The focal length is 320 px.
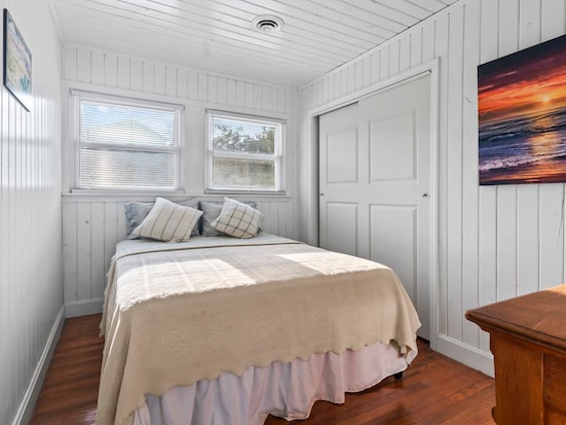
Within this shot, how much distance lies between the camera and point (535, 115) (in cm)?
178

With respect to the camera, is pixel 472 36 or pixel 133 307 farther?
pixel 472 36

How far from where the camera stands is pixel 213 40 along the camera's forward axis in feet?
9.14

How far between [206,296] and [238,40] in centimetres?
230

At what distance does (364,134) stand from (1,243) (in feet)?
8.98

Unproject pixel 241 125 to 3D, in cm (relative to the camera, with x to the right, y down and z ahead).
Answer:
(-48, -101, 376)

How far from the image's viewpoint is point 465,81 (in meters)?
2.15

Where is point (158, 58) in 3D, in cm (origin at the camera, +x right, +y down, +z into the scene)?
(-121, -150, 315)

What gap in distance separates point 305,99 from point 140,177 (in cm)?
208

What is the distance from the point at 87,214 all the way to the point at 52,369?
4.62 feet

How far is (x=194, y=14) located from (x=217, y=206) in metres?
1.66

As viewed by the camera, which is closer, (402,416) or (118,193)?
(402,416)

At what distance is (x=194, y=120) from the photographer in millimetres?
3443

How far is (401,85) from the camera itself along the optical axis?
8.82 ft

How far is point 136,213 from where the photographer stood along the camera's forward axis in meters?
3.02

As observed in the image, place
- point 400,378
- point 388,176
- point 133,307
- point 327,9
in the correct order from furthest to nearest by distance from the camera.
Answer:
point 388,176 > point 327,9 > point 400,378 > point 133,307

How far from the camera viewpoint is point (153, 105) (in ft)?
10.7

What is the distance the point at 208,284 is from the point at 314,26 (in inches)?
84.9

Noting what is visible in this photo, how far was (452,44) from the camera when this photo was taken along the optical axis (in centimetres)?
223

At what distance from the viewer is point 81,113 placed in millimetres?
3022

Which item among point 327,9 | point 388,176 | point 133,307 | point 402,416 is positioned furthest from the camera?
point 388,176

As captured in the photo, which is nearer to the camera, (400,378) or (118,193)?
(400,378)

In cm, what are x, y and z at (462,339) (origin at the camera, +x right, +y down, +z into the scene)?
(123, 86, 219)
